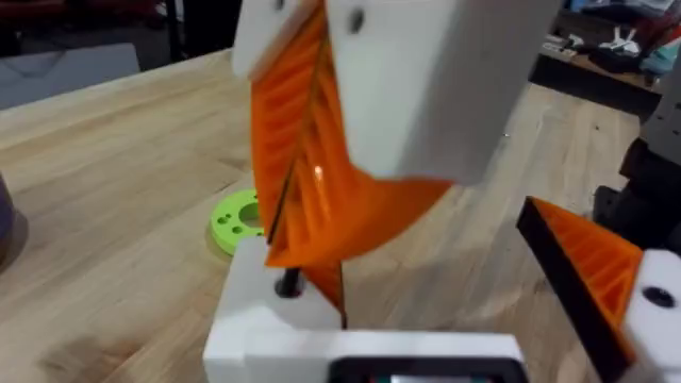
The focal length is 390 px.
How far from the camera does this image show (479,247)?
0.42m

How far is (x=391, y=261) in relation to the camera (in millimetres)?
386

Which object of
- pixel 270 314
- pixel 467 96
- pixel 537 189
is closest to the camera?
pixel 467 96

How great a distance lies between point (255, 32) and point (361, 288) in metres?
0.26

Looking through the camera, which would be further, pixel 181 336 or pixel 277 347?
pixel 181 336

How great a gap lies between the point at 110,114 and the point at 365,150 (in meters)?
0.55

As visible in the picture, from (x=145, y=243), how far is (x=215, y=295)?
0.304 ft

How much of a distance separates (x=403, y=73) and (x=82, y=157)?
479 mm

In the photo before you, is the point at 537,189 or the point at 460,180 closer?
the point at 460,180

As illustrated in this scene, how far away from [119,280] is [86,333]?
5.0cm

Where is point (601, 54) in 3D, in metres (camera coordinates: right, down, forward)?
(1.004, -0.534, 1.471)

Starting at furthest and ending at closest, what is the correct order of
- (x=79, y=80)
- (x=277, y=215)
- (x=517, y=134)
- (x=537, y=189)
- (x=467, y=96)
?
(x=79, y=80) > (x=517, y=134) > (x=537, y=189) > (x=277, y=215) > (x=467, y=96)

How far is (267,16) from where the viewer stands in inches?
5.14

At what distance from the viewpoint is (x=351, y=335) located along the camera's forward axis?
0.09m

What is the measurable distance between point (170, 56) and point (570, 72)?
196.9cm

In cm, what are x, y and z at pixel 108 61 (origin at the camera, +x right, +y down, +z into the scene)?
(-86.2, -50.4, 145.4)

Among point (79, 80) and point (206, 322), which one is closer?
point (206, 322)

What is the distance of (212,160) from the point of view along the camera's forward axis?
18.84 inches

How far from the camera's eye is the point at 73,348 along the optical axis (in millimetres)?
275

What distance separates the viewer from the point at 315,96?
120mm

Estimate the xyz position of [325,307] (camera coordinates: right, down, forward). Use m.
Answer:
(-0.004, 0.033, 0.114)

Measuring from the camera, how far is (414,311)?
1.125 ft

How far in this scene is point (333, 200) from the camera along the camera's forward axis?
11.3 cm
